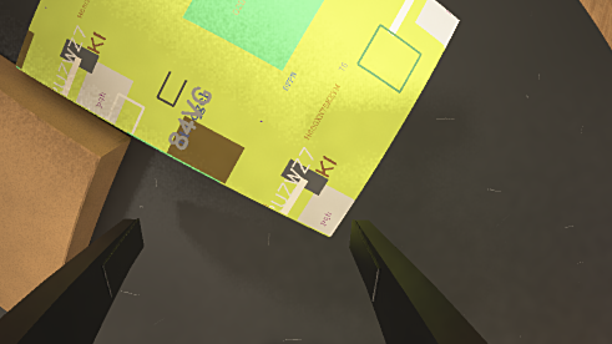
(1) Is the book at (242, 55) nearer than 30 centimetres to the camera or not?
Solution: Yes
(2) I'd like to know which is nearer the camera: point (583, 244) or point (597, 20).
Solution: Point (583, 244)
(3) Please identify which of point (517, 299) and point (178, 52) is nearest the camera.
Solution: Point (178, 52)
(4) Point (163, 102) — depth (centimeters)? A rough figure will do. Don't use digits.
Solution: Thirteen centimetres
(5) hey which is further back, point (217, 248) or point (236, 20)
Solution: Point (217, 248)
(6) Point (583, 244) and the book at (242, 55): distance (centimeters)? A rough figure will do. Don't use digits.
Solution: Thirty-one centimetres
